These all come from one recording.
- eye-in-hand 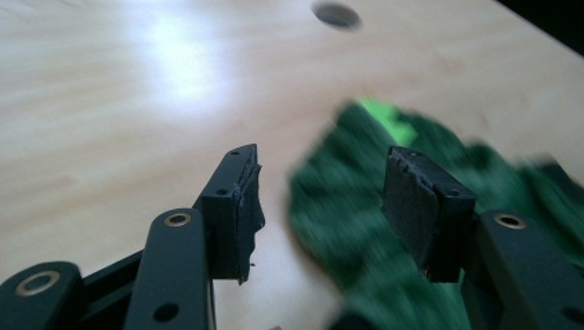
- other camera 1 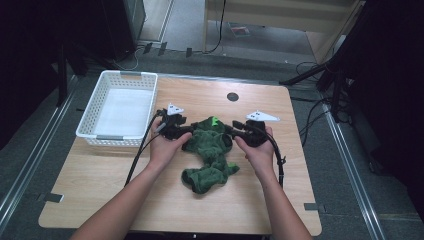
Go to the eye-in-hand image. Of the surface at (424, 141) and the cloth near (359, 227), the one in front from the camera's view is the cloth near (359, 227).
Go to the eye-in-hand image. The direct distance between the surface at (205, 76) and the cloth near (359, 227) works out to 0.153 m.
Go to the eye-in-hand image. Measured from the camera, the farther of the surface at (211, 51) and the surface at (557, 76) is the surface at (557, 76).
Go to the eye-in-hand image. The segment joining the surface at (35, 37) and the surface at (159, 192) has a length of 0.160 m.
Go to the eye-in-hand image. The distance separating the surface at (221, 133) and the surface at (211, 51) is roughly 0.086 m.
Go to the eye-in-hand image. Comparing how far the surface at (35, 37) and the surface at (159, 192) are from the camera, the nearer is the surface at (159, 192).
